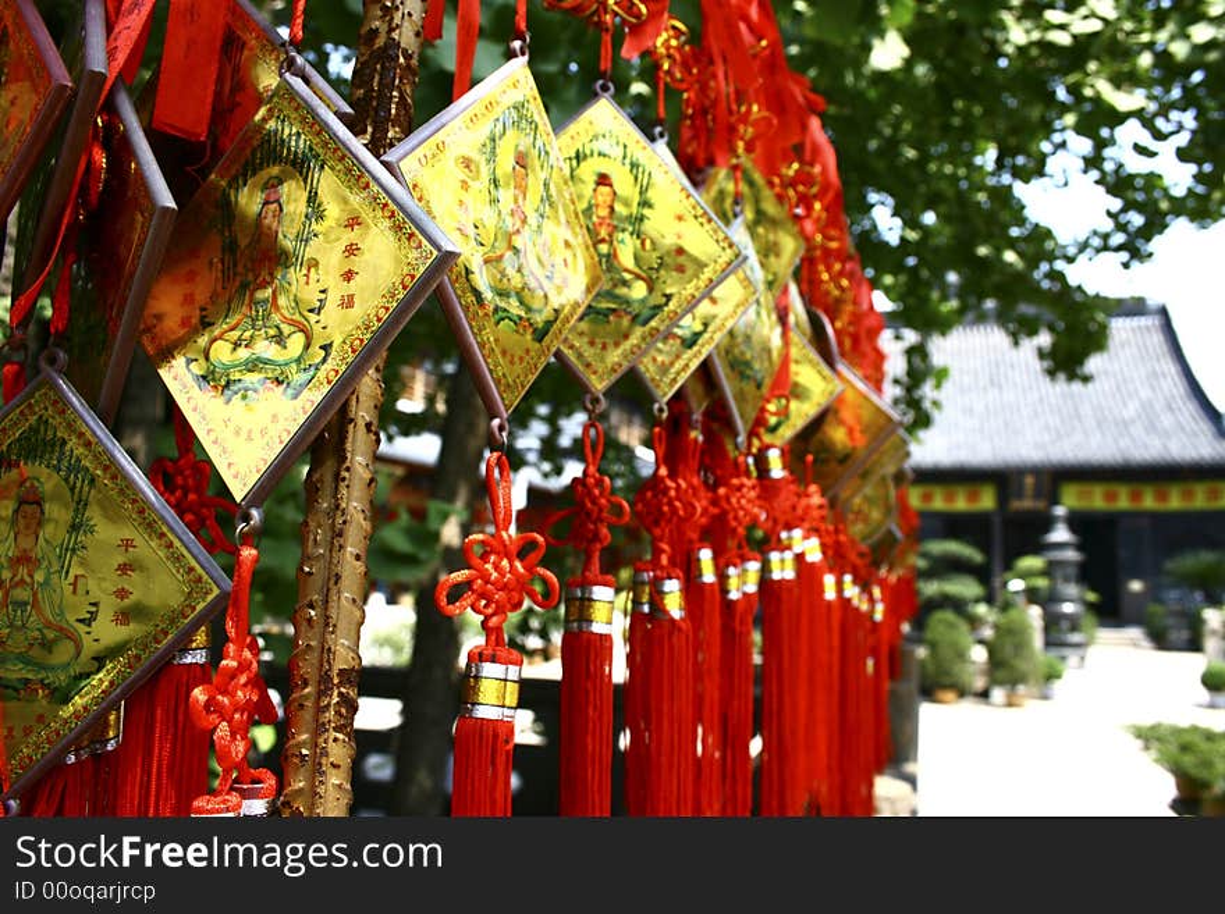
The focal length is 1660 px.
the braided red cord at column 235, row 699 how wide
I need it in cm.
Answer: 3.7
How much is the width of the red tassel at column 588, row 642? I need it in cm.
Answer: 2.8
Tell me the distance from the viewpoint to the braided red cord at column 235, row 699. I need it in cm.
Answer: 79.2
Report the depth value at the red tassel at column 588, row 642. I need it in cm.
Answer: 97.5
